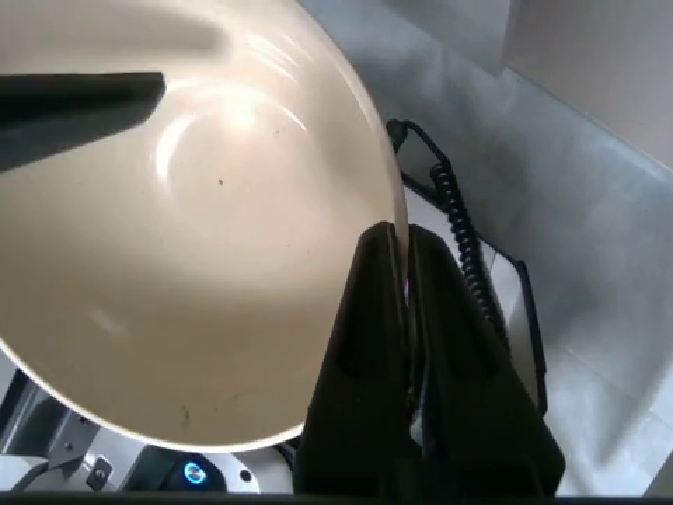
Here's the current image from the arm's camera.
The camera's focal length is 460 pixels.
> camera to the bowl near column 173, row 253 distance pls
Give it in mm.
The camera is 199 mm from the bowl near column 173, row 253.
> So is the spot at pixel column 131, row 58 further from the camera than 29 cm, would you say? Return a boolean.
False
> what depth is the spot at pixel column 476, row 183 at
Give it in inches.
Around 27.4 in.
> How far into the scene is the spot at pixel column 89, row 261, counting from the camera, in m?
Its depth is about 0.192 m.
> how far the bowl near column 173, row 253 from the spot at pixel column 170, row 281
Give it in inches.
I'd say 0.5 in.
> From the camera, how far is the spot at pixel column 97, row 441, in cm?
Somewhere near 33.6 cm.
